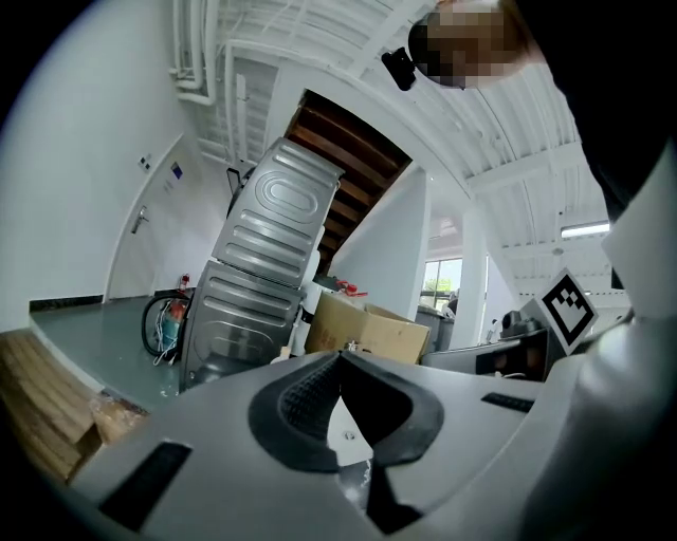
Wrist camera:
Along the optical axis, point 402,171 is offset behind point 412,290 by 0.35 meters.
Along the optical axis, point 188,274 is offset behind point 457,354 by 2.14 meters.
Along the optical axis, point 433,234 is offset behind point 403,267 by 2.52 meters.
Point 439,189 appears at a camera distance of 1.53 meters.
